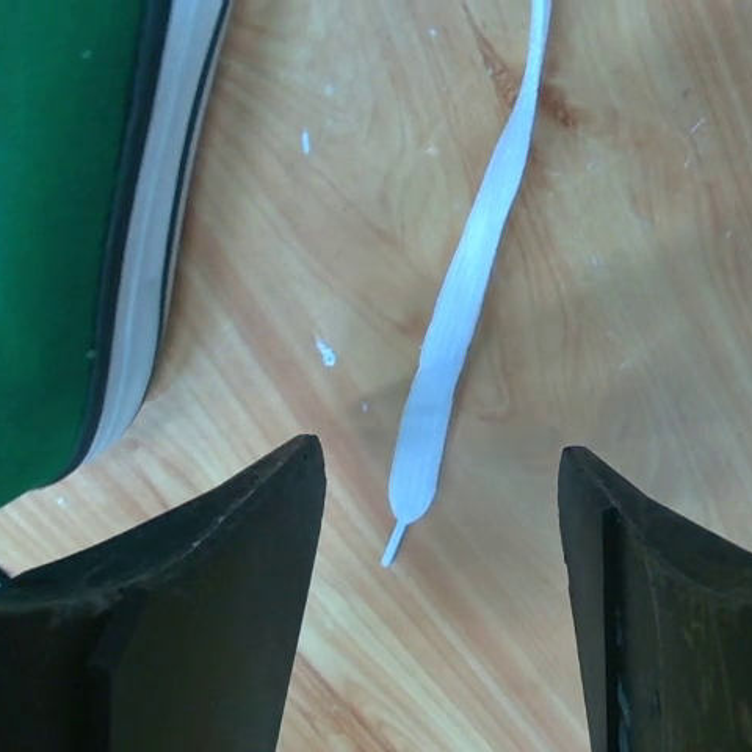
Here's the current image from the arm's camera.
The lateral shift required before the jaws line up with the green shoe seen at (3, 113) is 0.061 m to the left.
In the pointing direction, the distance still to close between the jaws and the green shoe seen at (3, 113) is 0.009 m.
